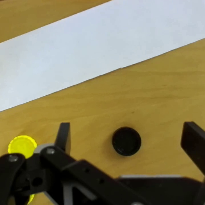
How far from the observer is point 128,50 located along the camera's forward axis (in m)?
0.235

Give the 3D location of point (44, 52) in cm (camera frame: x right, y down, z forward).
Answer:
(-6.5, -5.6, 23.2)

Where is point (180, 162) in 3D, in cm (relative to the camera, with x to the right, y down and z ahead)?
(8.5, 6.6, 23.6)

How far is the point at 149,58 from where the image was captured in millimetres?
235

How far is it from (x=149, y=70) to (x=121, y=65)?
0.102 ft

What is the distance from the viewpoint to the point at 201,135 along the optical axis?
0.138 metres

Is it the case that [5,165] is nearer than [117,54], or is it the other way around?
[5,165]

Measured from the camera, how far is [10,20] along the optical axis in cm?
23.2

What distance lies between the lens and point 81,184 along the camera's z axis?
8.3 cm

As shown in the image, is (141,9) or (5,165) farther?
(141,9)

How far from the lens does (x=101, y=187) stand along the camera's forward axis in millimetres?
81

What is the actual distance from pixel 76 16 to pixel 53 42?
0.039 m

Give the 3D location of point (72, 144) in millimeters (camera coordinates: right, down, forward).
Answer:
(-34, 47, 233)

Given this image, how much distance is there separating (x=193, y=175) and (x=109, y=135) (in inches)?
4.01

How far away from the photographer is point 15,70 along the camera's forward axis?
0.231 m

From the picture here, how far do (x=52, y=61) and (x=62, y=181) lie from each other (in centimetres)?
16.4

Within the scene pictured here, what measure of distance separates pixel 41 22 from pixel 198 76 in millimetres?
184

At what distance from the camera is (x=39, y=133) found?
0.232 meters

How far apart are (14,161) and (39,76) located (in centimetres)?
14.7

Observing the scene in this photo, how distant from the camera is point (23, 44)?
0.232m
